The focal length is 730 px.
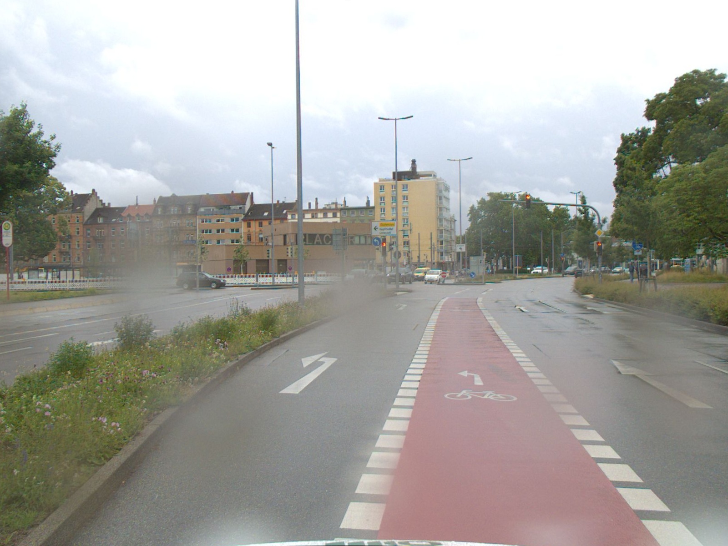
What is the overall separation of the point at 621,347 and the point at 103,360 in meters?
10.5

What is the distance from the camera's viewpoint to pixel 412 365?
12141mm

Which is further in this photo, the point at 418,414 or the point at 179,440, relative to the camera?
the point at 418,414

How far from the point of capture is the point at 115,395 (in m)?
7.30

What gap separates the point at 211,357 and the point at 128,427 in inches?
163

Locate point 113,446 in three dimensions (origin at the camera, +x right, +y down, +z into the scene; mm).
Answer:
(-1979, 1307, 5759)

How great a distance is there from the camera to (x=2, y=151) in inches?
1461

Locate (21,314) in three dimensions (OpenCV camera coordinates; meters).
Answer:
(-13.72, 1.57, 29.12)

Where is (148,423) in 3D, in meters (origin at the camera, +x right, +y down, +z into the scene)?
(-1.90, 1.26, 6.41)

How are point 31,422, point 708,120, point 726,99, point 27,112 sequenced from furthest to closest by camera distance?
point 708,120
point 726,99
point 27,112
point 31,422

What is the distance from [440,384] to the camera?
10.2 meters

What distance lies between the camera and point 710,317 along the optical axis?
22759 millimetres

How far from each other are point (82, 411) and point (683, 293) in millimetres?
22881

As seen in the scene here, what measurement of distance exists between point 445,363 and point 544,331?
25.4ft

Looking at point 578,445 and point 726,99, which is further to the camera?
point 726,99

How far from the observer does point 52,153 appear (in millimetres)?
39211

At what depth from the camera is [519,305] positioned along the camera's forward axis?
108 feet

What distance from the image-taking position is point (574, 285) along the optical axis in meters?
58.3

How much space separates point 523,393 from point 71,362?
585 cm

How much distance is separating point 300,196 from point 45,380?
15677 millimetres

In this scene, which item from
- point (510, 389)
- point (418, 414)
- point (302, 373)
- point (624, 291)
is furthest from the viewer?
point (624, 291)

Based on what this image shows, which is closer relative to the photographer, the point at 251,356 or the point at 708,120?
the point at 251,356

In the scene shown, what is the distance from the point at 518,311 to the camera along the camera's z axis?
90.6ft
